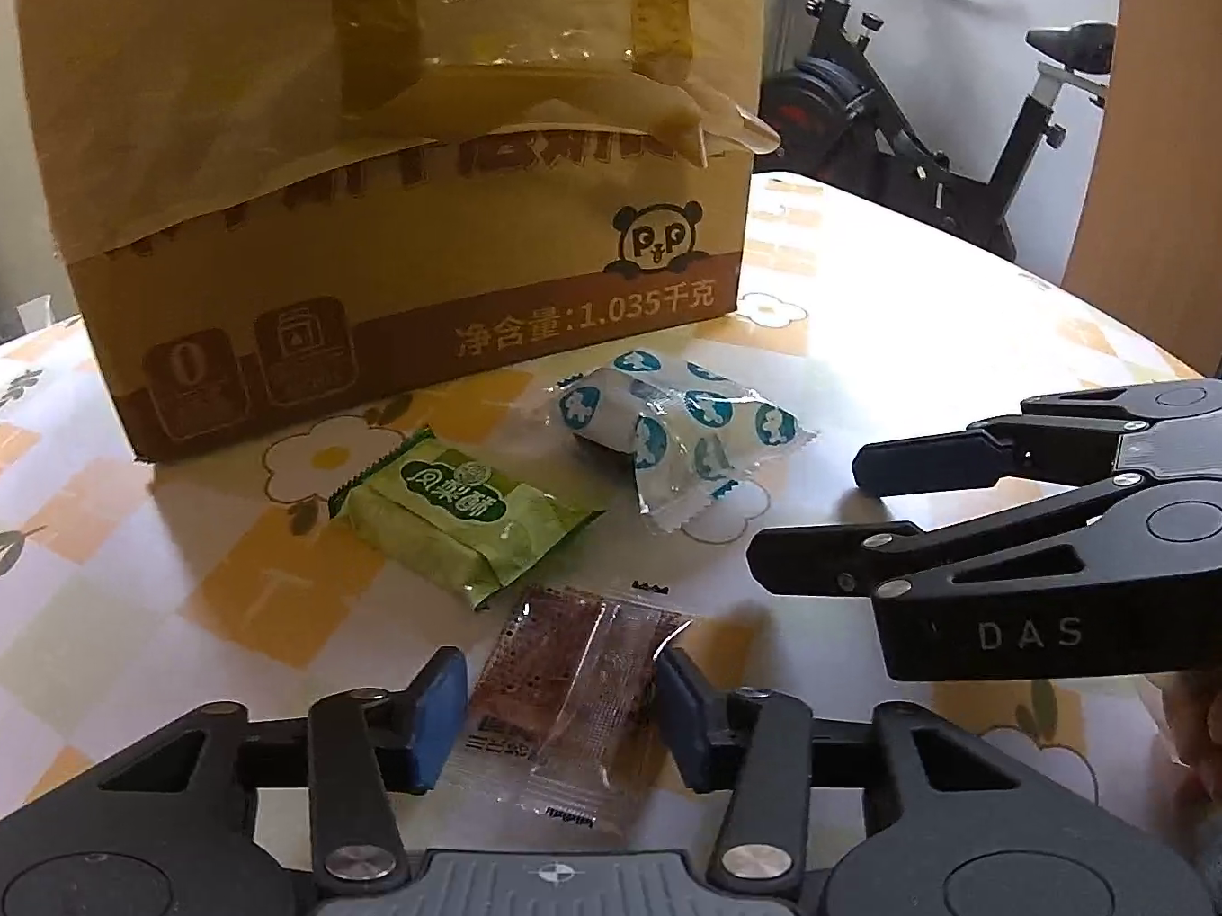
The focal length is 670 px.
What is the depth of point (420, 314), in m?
0.25
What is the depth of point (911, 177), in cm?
123.4
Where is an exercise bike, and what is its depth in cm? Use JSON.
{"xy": [880, 99], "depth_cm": 121.4}
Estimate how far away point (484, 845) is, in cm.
13.5
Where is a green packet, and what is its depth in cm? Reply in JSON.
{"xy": [463, 521], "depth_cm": 19.1}
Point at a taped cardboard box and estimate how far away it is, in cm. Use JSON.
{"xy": [390, 195], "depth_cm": 21.5}
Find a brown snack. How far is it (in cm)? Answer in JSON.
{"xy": [571, 697], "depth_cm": 16.4}
